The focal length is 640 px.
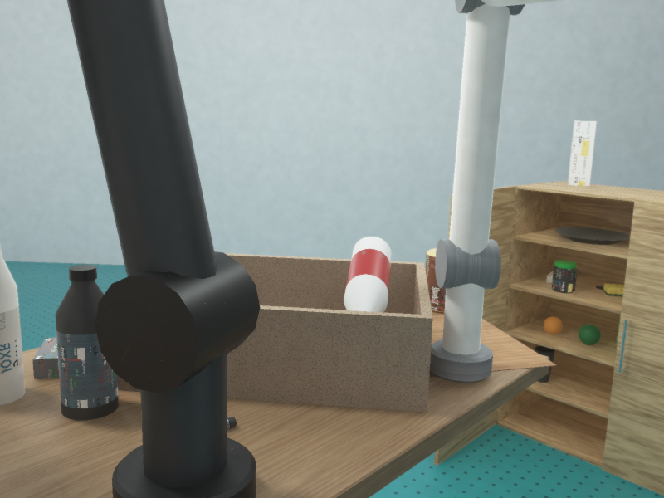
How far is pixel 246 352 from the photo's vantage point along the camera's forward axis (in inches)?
31.35

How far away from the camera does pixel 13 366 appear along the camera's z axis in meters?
0.784

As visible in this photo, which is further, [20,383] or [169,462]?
[20,383]

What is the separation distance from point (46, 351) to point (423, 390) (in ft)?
1.675

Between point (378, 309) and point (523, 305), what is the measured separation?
1.555 metres

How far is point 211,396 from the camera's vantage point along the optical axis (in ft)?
1.816

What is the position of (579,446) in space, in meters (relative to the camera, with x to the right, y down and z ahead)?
(0.824, 0.656, 2.137)

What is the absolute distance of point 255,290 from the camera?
1.942ft

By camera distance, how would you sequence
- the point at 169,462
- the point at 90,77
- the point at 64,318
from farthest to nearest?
the point at 64,318
the point at 169,462
the point at 90,77

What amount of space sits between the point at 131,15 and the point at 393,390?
51.1 cm

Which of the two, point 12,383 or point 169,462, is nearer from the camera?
point 169,462

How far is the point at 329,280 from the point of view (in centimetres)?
106.4

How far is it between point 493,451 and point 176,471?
175.0 cm

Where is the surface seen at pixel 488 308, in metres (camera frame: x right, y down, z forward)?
(0.512, 0.194, 2.104)

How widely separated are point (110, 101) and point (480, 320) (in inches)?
22.80

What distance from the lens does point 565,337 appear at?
218.4 cm

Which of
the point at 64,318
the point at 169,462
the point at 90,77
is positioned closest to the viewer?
the point at 90,77

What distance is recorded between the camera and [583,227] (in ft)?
7.285

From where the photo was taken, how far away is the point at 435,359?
2.923 ft

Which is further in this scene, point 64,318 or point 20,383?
point 20,383

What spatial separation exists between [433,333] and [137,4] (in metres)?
0.738

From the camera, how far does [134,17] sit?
500 mm

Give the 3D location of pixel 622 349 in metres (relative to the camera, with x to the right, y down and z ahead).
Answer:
(0.850, 0.295, 1.876)
